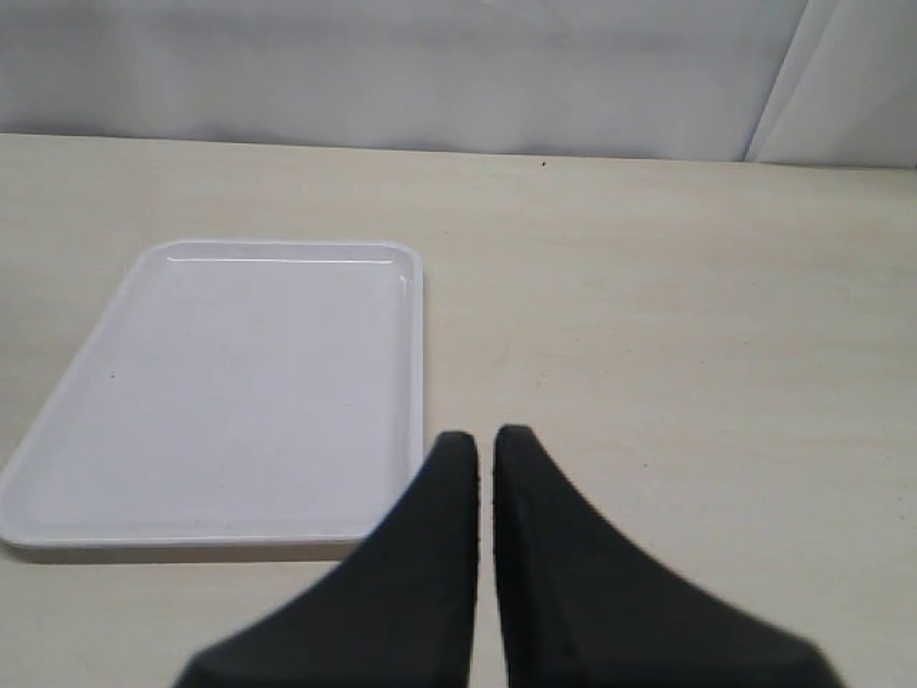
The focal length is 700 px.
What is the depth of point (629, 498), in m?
0.345
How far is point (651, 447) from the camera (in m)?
0.372
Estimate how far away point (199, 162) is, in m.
0.649
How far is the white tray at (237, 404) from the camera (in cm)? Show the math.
True size ≈ 19.3 cm
Opposite edges: (53, 394), (421, 394)
Size in pixels = 421 - 53 = 368 px
Distance = focal length · true size / size in pixels = 700 · 19.3 / 368 = 36.7 cm
